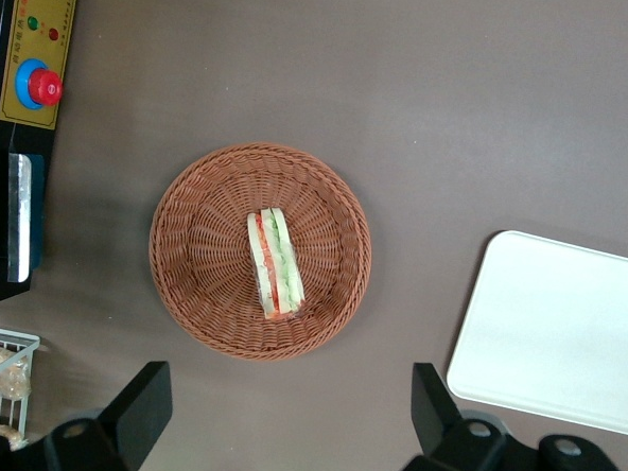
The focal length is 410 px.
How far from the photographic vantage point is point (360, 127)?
0.566 meters

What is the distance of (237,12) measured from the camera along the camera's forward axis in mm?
547

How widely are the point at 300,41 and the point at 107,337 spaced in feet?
1.689

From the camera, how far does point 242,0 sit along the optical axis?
1.787 ft

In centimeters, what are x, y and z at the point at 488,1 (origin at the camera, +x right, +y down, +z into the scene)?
(23.1, -30.9, 53.4)

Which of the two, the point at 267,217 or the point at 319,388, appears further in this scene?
the point at 319,388

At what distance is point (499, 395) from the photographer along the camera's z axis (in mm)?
620

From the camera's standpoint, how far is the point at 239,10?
21.52 inches

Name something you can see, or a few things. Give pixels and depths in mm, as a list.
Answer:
- basket (196, 285): 597 mm
- sandwich (275, 263): 509 mm

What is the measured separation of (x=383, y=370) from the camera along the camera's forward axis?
0.624m

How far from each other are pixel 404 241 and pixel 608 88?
1.127 ft

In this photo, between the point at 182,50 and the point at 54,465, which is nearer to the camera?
the point at 54,465

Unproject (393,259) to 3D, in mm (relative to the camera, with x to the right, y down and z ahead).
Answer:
(115, 35, 594)

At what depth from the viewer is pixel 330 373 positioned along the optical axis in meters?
0.627

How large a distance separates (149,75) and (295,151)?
23.4 cm

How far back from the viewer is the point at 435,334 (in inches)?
24.06

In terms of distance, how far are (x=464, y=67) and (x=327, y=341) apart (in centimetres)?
41.4

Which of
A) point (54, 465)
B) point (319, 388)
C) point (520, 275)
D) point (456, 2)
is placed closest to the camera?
point (54, 465)
